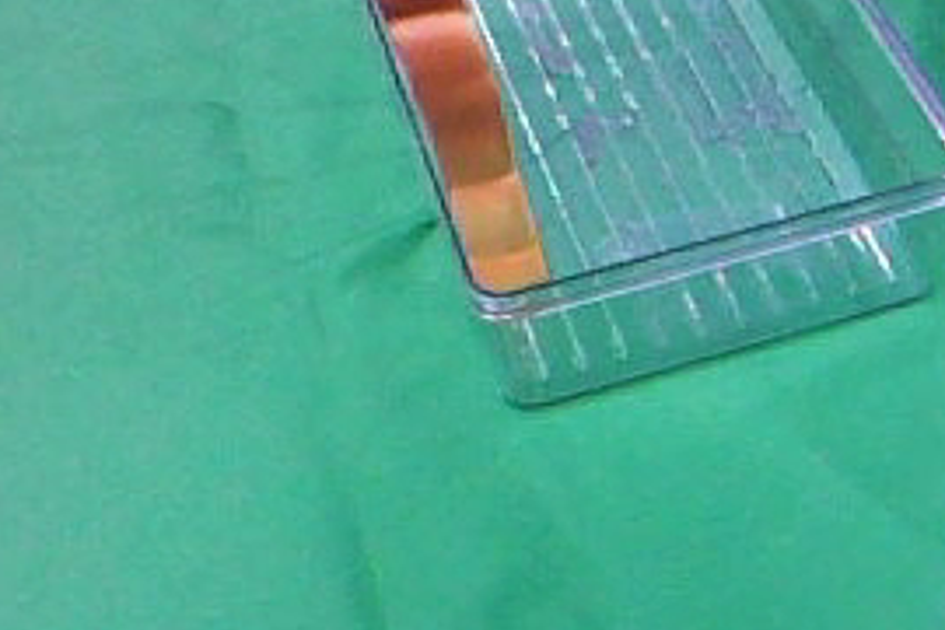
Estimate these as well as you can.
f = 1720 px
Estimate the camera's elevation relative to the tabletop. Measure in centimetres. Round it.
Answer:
36 centimetres
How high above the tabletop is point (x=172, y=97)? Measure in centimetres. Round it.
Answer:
0 centimetres
